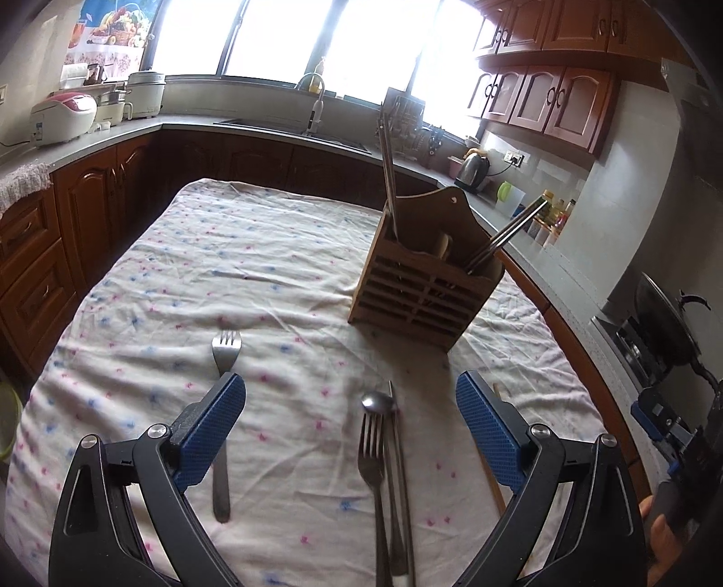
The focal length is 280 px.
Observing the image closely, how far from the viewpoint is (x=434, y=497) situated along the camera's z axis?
7.44 inches

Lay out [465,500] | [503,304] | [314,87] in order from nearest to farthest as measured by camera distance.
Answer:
[465,500], [503,304], [314,87]

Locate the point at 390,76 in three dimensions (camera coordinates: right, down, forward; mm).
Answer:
(294, -1530, 1486)

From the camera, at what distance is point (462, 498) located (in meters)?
0.191

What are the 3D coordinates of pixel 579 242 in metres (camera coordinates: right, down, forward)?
(0.850, -0.197, 0.748)

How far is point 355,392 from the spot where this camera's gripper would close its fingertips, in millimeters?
143

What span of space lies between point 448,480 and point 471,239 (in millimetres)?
274

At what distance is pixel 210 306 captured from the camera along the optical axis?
28.5cm

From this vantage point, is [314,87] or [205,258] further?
[314,87]

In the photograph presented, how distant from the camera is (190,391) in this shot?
0.203m

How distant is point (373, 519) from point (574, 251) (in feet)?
3.527

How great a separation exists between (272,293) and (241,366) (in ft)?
0.380

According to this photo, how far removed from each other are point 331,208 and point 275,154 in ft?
2.593

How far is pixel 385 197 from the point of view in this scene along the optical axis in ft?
4.345

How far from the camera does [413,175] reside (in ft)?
4.096

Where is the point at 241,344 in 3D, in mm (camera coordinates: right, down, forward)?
(-105, 47, 260)

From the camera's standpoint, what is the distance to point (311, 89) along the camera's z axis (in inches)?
54.32

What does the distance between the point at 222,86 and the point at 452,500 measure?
6.992ft

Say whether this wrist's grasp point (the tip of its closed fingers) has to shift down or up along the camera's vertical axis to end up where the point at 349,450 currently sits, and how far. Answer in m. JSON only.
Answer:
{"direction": "down", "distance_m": 0.095}

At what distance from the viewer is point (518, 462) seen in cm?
6.1

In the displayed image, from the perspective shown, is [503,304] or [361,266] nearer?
[361,266]

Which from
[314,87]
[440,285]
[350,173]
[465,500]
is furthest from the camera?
[314,87]

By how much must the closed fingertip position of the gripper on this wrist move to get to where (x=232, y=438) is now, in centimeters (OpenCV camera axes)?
(-9.1, 7.7, 5.6)

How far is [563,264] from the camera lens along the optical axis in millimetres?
811

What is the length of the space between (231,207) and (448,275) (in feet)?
1.362

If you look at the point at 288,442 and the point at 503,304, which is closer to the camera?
the point at 288,442

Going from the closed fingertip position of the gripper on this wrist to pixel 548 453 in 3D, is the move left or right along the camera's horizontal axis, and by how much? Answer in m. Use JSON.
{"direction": "right", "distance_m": 0.059}
